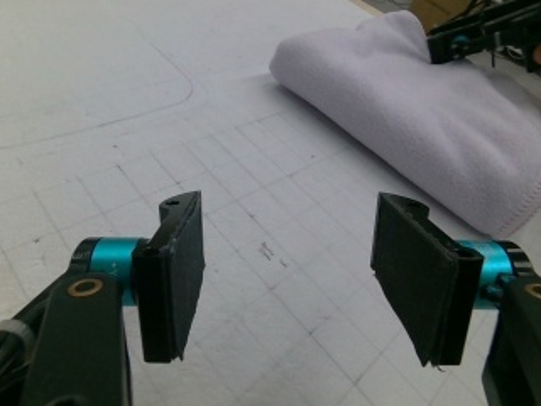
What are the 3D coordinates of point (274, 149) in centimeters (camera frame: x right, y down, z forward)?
(0.2, -3.3, 22.5)

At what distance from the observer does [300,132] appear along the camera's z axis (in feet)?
0.804

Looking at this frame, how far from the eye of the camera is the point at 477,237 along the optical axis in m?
0.222

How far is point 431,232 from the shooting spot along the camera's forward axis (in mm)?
82

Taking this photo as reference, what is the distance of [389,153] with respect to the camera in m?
0.237

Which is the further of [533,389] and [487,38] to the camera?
[487,38]

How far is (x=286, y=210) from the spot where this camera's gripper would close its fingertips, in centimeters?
7.9

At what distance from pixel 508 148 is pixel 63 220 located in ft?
0.791

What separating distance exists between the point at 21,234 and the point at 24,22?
0.185 m

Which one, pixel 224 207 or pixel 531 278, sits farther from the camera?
pixel 224 207

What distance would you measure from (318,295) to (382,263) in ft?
0.220

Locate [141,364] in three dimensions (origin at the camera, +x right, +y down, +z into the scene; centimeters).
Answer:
(-4.4, 5.5, 12.3)

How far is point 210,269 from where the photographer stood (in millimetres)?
156

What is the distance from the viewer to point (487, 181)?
0.683 feet

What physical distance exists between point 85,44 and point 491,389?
28.2cm

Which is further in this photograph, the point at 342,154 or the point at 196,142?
the point at 342,154

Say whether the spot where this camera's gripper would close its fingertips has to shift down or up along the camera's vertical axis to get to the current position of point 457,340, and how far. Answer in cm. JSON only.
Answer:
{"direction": "down", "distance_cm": 2.0}

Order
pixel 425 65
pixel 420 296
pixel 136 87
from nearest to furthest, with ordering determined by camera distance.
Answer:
1. pixel 420 296
2. pixel 136 87
3. pixel 425 65

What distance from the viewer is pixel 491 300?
76 millimetres

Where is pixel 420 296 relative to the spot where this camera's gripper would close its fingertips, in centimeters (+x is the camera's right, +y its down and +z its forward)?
(2.8, 1.3, -3.2)

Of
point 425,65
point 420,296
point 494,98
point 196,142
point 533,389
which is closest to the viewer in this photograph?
point 533,389

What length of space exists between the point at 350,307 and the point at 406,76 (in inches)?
7.21

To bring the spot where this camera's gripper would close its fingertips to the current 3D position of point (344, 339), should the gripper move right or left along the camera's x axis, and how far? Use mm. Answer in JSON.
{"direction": "right", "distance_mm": 26}

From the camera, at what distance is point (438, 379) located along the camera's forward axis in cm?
15.2

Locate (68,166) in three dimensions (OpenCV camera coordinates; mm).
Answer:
(-97, -17, 171)

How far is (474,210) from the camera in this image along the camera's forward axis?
21.5 cm

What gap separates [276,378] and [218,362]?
0.022 meters
